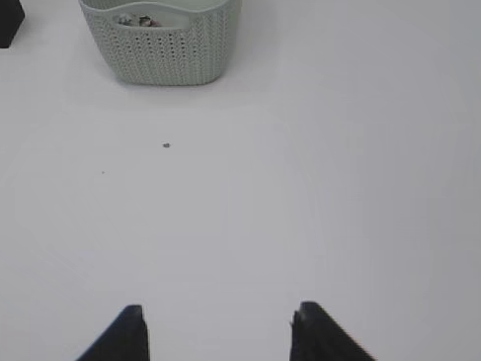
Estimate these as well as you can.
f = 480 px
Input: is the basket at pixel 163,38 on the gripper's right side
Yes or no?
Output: no
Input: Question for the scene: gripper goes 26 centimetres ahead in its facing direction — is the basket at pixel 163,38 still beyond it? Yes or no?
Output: yes
